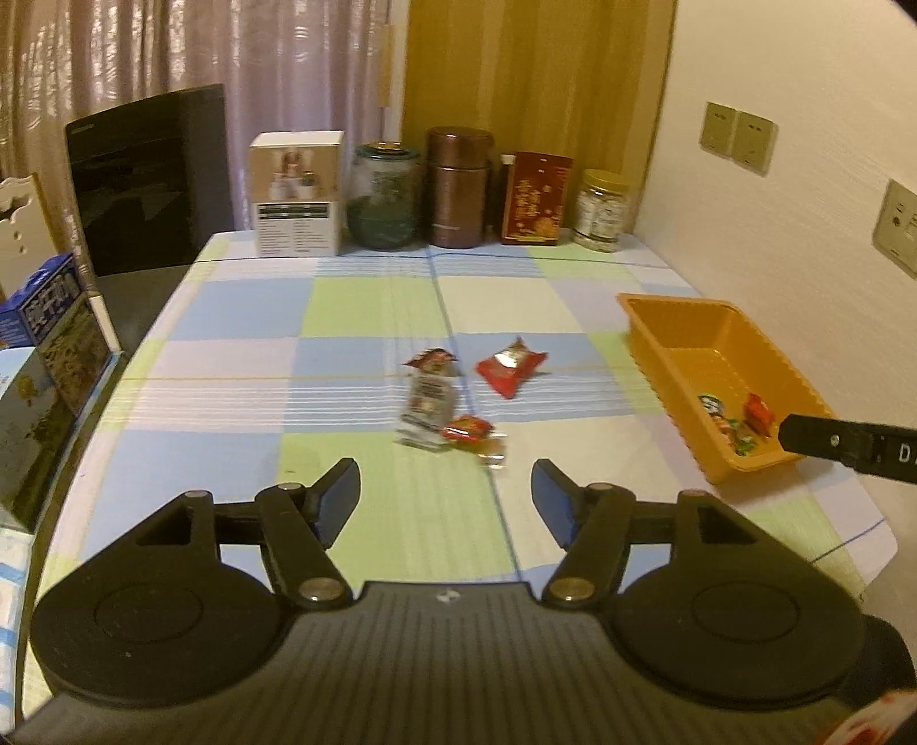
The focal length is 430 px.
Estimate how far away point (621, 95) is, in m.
0.655
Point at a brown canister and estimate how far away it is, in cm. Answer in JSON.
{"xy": [459, 187], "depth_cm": 64.1}
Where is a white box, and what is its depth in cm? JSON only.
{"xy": [298, 195], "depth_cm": 57.2}
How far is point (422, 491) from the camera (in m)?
0.334
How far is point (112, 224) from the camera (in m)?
0.683
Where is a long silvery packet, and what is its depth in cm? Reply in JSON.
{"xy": [427, 410], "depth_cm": 37.9}
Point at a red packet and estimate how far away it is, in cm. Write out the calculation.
Position in the image: (510, 370)
Edges: (490, 387), (525, 345)
Span in pixels = √((525 - 490)² + (387 - 345)²) = 55 px
Real span ≈ 5.7 cm
Depth = focal length × real span / span in pixels = 430 × 5.7 / 55 = 44.6 cm
